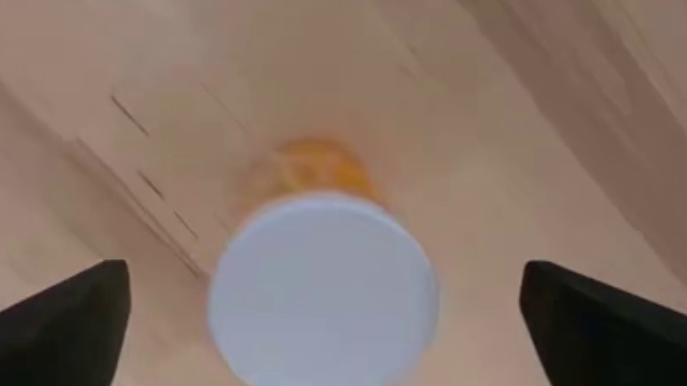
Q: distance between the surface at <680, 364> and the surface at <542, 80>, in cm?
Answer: 10.7
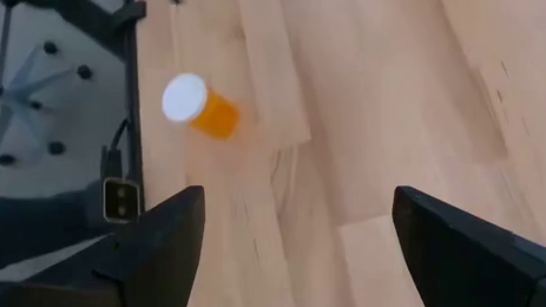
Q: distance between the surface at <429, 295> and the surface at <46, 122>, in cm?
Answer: 215.2
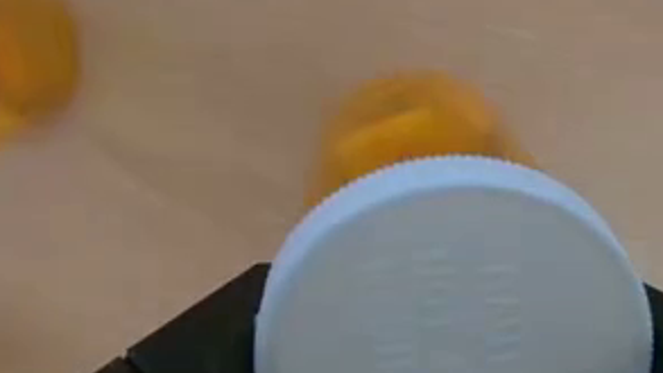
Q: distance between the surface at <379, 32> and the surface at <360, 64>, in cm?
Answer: 0.8
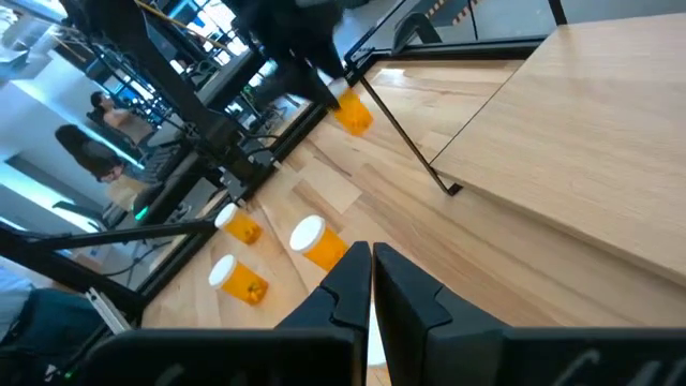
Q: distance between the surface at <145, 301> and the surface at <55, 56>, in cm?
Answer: 393.2
